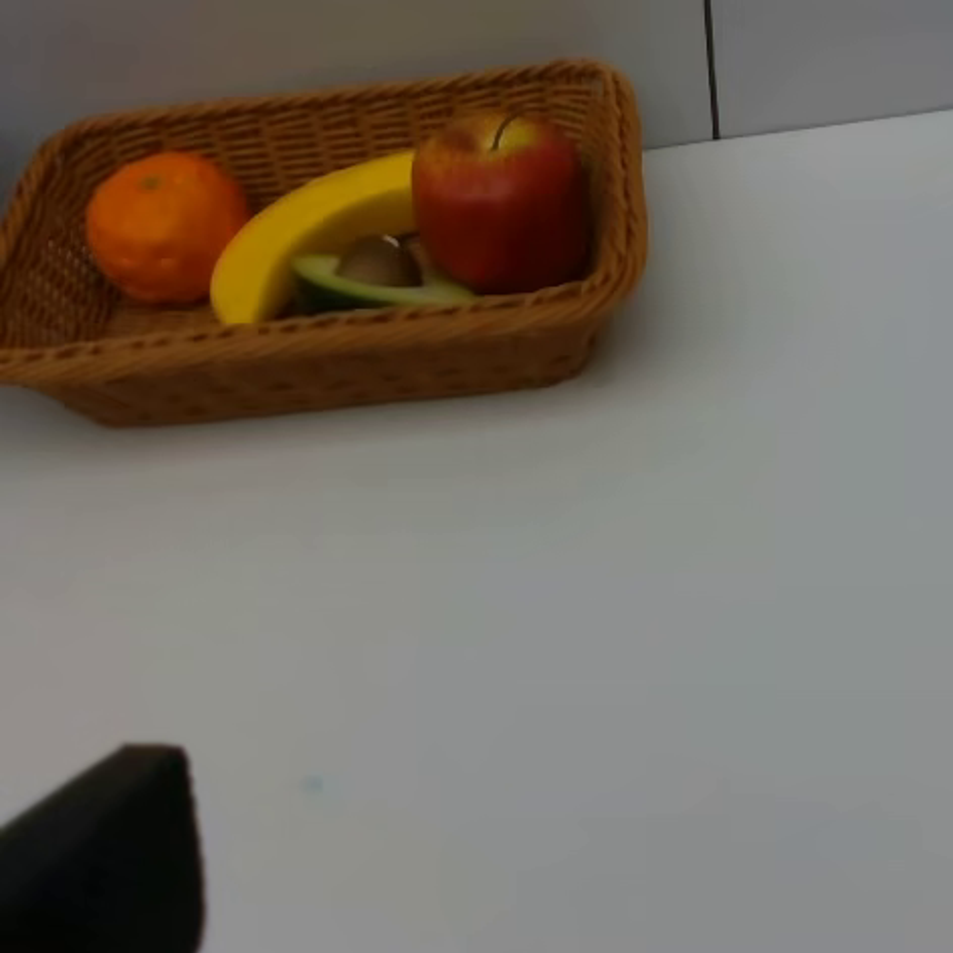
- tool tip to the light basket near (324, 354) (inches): 15.7
